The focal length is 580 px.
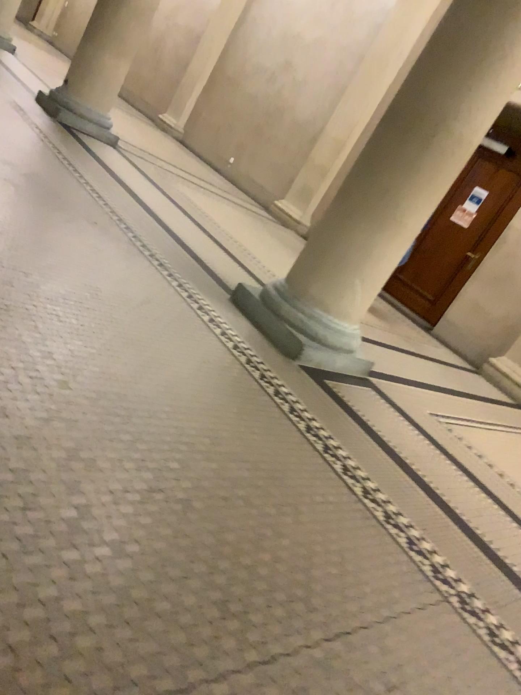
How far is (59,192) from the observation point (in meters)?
3.52

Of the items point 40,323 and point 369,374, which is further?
point 369,374

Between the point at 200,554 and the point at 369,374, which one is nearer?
the point at 200,554

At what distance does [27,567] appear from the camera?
1139 millimetres

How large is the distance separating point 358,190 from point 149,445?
209 cm

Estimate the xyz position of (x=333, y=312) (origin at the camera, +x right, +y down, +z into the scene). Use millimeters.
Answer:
(434, -164, 3395)

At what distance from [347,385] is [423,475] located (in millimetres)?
741

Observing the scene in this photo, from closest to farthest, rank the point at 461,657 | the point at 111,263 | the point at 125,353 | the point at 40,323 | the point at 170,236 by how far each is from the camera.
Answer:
the point at 461,657 < the point at 40,323 < the point at 125,353 < the point at 111,263 < the point at 170,236

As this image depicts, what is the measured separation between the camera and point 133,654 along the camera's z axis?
109cm

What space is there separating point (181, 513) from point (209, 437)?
446mm

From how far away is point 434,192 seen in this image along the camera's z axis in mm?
3121

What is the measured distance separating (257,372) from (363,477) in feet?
2.29

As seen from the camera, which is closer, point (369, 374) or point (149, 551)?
point (149, 551)

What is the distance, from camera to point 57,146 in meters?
4.56

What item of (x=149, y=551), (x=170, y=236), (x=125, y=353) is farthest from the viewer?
(x=170, y=236)

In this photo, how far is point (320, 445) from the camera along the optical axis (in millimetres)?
2371

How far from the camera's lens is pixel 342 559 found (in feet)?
5.69

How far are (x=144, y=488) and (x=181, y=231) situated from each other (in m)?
3.01

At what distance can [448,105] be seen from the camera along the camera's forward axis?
117 inches

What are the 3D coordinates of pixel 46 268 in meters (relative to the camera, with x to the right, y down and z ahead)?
(-0.91, -0.30, 2.47)

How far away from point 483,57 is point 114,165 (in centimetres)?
311

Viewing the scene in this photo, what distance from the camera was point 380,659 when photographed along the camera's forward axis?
1.44m

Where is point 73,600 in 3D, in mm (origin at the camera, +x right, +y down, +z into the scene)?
(-364, 506, 1126)
